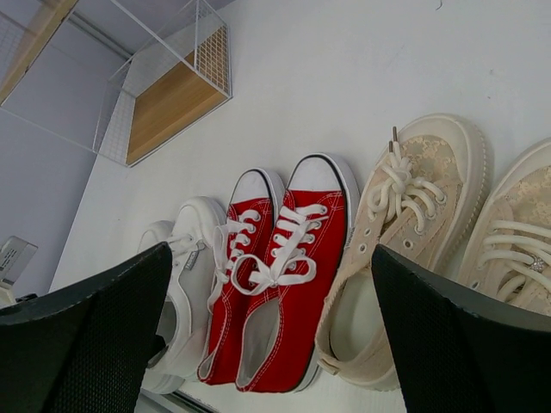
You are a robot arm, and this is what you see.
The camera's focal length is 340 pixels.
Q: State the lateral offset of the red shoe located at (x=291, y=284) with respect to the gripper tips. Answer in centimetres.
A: right: 1.6
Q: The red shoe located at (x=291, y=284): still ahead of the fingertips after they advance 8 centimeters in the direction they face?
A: No
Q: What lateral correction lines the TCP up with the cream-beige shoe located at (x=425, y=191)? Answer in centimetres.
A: right: 11.8
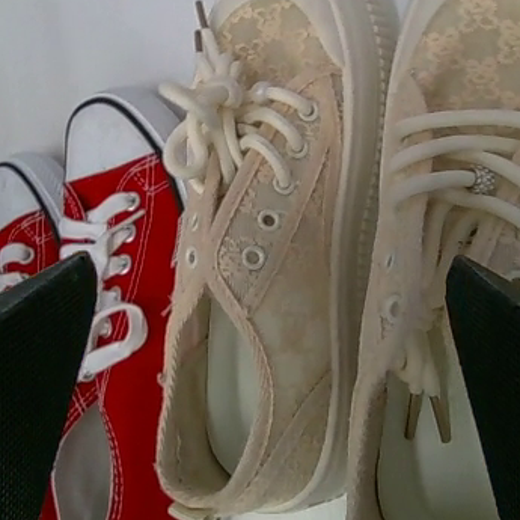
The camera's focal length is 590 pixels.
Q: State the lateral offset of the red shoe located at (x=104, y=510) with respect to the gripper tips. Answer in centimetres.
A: left: 7.8
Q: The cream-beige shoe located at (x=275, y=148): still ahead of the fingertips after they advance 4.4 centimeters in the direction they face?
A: Yes
